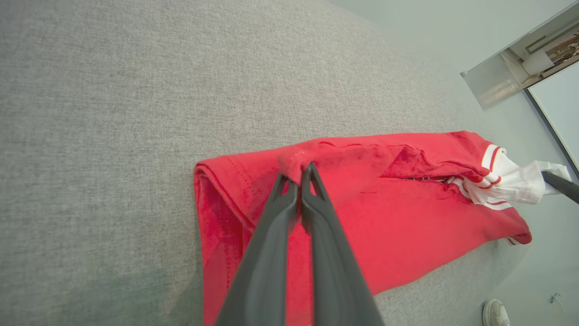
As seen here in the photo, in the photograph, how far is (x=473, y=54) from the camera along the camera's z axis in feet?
3.06

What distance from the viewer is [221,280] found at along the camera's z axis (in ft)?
0.39

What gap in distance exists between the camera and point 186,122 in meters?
0.15

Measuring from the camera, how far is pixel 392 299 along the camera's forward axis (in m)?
0.18

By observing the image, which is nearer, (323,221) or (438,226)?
(323,221)

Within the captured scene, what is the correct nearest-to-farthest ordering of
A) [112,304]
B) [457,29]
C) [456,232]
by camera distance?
1. [112,304]
2. [456,232]
3. [457,29]

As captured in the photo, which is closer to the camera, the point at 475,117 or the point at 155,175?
the point at 155,175

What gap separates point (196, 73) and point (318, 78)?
4.77 inches

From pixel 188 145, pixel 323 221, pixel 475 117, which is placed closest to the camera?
pixel 323 221

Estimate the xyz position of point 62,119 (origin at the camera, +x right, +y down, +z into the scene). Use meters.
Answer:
(-0.125, -0.020, 0.116)

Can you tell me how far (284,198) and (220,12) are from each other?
205mm

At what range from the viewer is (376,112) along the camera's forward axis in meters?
0.26

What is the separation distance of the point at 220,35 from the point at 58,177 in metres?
0.16

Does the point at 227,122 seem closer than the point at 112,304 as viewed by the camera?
No

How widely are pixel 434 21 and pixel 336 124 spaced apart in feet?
2.80

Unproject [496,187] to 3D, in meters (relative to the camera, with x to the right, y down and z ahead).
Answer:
(0.228, 0.035, 0.233)

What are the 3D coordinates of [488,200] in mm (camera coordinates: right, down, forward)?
(246, 55, 263)

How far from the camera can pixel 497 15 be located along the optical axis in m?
0.76

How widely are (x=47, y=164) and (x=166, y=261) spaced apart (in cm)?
7.9

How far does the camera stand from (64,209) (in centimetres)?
10.4

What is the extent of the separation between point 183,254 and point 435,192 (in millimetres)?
258

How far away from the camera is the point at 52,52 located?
12.6 cm

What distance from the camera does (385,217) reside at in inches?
7.97
